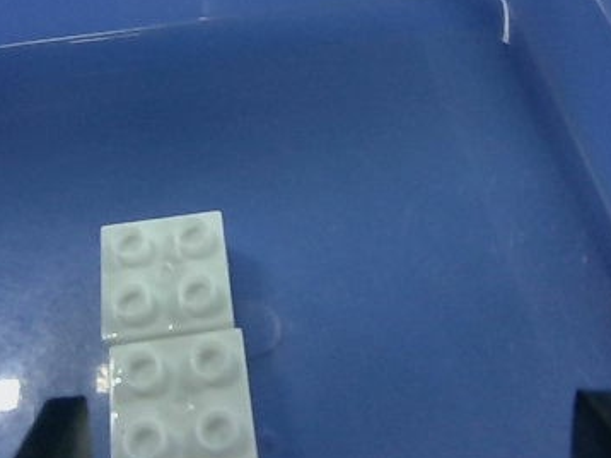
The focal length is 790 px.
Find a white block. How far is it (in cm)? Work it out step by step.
Location: (183, 441)
Endpoints: (112, 425), (249, 408)
Size in the image = sqrt((249 - 112)^2 + (425 - 408)^2) = 138 px
Actual size: about 3.2 cm
Depth = focal length * actual size / size in the image = 790 * 3.2 / 138 = 18.3 cm
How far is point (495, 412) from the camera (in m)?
0.199
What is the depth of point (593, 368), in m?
0.205
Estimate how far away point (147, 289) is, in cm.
19.7
